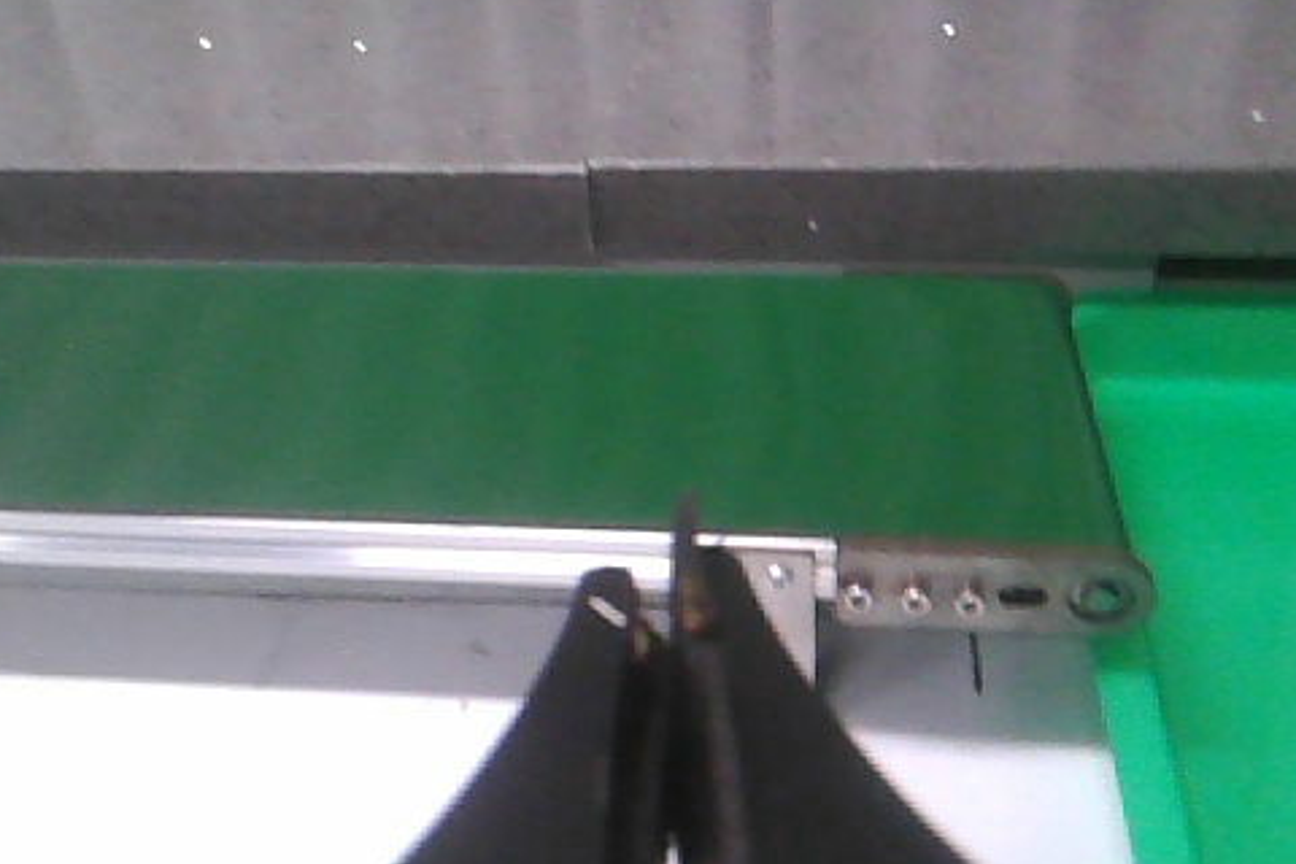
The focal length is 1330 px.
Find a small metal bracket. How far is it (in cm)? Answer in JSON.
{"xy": [981, 587], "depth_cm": 35.5}
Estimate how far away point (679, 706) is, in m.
0.094
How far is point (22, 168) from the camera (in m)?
0.561
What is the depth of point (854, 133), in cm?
54.1
